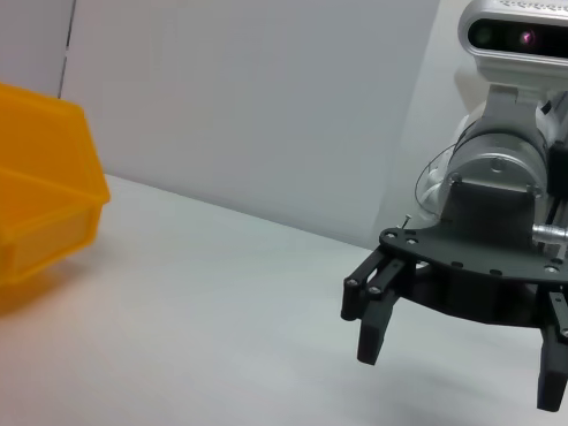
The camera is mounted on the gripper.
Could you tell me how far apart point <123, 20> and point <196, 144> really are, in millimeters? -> 161mm
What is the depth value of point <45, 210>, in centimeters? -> 51.6cm
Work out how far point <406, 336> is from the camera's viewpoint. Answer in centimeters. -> 56.7cm
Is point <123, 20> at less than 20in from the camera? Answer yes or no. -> no
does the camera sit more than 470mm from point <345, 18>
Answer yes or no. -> yes
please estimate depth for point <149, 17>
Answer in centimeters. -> 79.5cm
